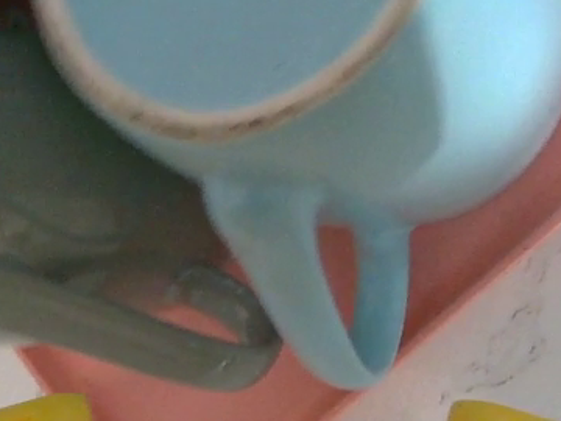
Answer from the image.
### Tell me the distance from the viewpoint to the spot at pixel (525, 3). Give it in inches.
around 3.1 in

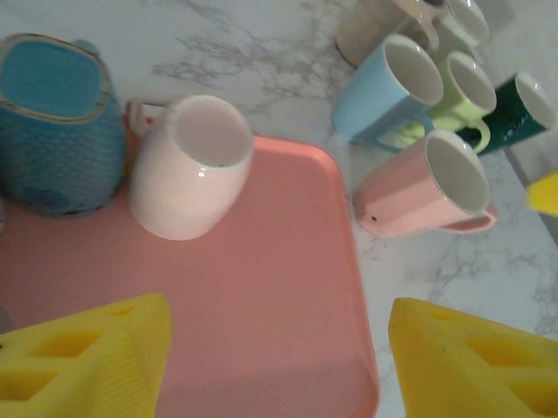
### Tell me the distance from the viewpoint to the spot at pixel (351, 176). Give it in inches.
around 15.5 in

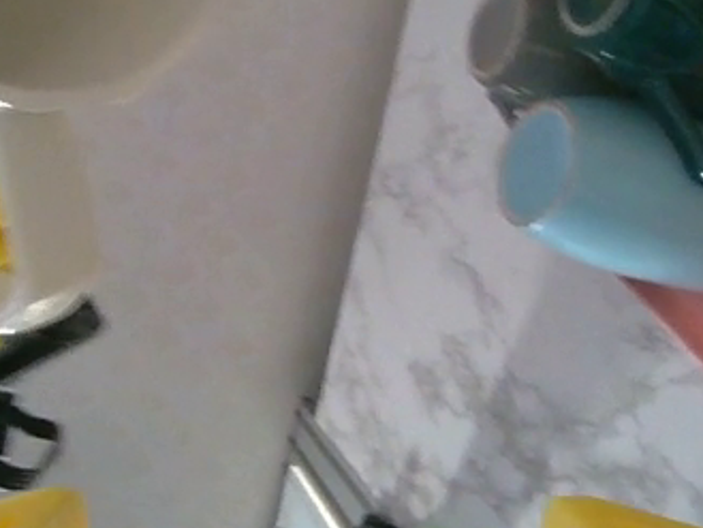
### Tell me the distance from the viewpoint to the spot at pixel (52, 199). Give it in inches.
around 5.2 in

